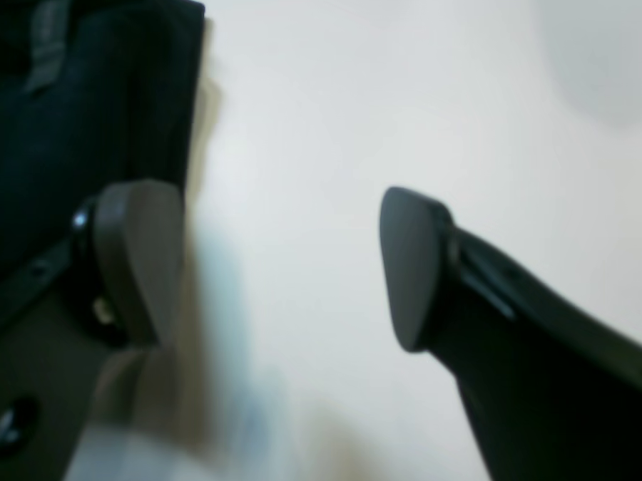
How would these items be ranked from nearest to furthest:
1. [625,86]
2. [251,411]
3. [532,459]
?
[532,459], [251,411], [625,86]

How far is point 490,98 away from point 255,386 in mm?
195

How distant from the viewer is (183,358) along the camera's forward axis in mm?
169

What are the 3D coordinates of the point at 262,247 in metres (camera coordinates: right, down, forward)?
(-0.029, 0.003, 0.188)

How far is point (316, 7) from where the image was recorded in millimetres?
240

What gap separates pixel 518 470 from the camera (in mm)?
69

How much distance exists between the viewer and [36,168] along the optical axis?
5.99 inches

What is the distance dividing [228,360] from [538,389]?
0.133 metres

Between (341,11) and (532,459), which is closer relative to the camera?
(532,459)

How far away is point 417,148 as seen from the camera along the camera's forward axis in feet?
0.695

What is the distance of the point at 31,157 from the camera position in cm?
15.4

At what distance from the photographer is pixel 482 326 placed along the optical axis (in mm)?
74

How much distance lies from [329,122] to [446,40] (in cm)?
9.0

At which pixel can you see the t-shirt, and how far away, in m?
(1, 130), 0.163 m

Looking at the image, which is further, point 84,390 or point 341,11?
point 341,11

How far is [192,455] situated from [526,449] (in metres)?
0.138

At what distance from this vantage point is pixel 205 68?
0.219 meters

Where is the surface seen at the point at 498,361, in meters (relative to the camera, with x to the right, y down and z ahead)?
(0.031, 0.021, 0.072)
